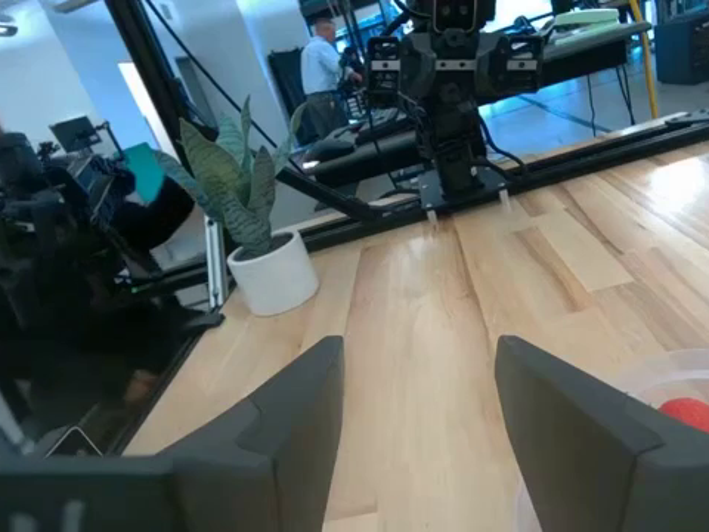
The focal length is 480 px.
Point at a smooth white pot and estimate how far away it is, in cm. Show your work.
Location: (275, 278)
Edge pixels: (240, 290), (309, 259)
Size in the image = √((309 - 240)² + (290 - 259)²) = 76 px
Physical size ≈ 9.0 cm
Distance = focal length · physical size / size in the image = 480 · 9.0 / 76 = 56.8 cm
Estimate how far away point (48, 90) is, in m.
3.983
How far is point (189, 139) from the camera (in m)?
0.482
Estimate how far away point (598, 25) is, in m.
0.910
